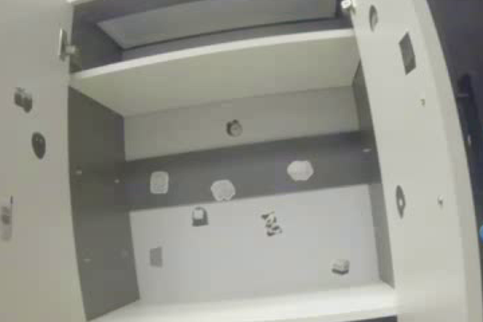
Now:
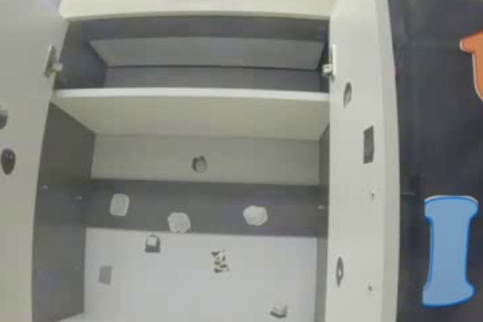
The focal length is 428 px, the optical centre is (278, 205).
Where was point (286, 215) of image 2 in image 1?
[331, 165]
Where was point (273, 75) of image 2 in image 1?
[291, 27]
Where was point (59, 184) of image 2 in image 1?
[94, 169]
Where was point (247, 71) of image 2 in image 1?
[264, 29]
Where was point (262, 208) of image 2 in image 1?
[305, 162]
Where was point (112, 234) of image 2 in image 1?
[156, 213]
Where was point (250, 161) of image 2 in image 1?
[284, 116]
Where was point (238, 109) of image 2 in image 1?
[263, 60]
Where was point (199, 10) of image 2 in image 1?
out of view
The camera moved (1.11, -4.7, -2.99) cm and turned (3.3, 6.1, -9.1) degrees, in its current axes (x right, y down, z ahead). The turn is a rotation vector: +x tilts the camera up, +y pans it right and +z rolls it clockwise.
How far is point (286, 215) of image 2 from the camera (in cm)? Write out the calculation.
In image 1: (331, 165)
Lens distortion: too large to triangulate
Depth by eye ≈ 81.9 cm
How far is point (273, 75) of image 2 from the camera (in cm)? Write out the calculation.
In image 1: (291, 27)
Lens distortion: too large to triangulate
Depth by eye ≈ 81.9 cm
